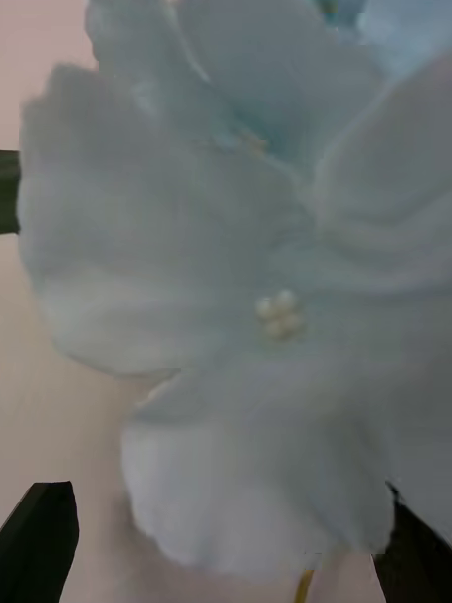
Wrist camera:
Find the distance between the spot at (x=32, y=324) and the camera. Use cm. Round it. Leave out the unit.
14
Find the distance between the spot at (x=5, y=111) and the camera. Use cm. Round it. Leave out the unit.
16
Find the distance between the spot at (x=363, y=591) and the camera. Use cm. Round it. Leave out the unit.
11
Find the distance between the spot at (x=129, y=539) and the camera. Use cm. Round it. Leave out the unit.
12
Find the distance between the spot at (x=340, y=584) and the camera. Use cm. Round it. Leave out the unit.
12
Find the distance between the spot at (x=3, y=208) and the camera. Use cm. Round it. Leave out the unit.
15
